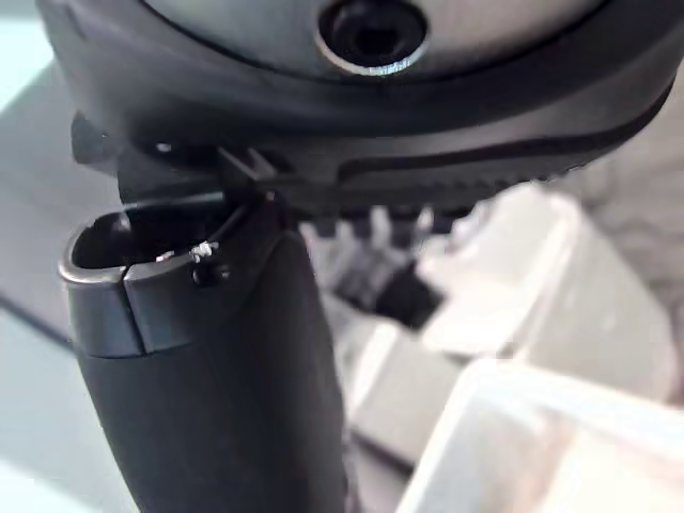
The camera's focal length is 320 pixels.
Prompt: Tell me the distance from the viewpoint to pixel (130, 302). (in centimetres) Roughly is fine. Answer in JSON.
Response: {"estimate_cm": 5}

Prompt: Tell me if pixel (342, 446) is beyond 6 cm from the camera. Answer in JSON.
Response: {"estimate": true}

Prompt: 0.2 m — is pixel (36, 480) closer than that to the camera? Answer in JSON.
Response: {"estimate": false}

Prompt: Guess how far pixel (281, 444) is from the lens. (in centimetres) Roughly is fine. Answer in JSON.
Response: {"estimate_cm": 7}

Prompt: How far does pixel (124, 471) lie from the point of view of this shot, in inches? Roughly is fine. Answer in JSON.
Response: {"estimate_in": 3}

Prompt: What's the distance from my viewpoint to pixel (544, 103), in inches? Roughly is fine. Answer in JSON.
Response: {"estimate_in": 2}

